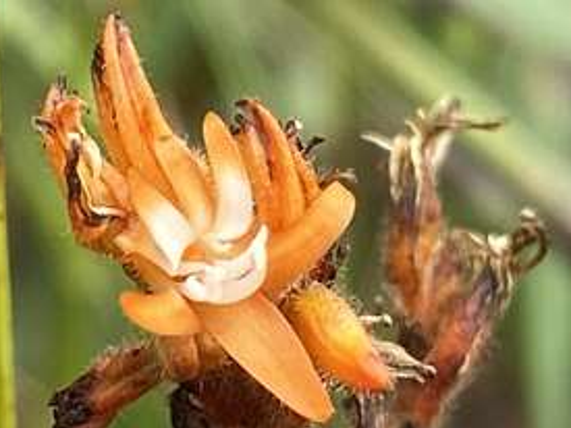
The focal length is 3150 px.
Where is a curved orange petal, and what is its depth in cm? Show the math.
Position in the image: (165, 138)
Opposite edges: (117, 25), (206, 229)
Size in pixels = √((206 - 117)² + (229 - 25)²) = 223 px
True size ≈ 1.1 cm
Depth = focal length × true size / size in pixels = 3150 × 1.1 / 223 = 15.5 cm
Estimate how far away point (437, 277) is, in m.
0.175
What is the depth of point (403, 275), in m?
0.175
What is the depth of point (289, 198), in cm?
14.7
